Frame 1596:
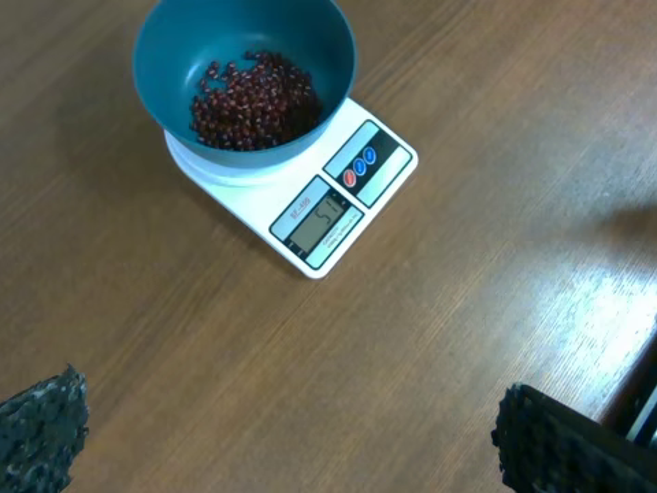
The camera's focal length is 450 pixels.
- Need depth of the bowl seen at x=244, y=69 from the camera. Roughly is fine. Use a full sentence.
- The z-distance from the camera to the bowl seen at x=244, y=69 is 16 inches.
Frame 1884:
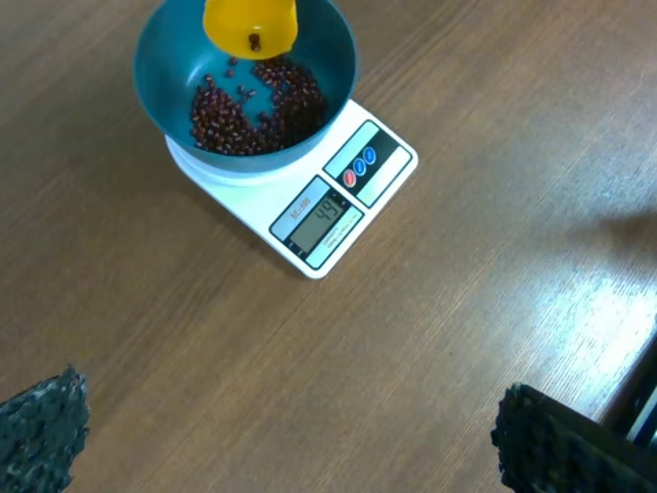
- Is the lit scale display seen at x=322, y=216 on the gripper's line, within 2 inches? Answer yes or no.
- no
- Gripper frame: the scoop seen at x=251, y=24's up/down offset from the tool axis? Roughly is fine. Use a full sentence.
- In the gripper's frame, the scoop seen at x=251, y=24 sits relative to its pointing line, up or down, at 3 inches up.
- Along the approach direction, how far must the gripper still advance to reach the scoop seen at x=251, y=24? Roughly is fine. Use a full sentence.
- The scoop seen at x=251, y=24 lies ahead of the gripper tips, along the gripper axis, by 11 inches.
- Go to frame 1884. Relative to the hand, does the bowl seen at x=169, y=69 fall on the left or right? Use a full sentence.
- Relative to the gripper, the bowl seen at x=169, y=69 is on the left.
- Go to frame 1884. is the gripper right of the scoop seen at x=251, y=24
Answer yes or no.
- yes
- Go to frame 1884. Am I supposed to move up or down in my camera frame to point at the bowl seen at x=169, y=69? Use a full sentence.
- For the jaws to point directly at the bowl seen at x=169, y=69, the camera frame direction is up.
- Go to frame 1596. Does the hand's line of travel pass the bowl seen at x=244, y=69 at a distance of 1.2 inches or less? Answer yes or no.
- no
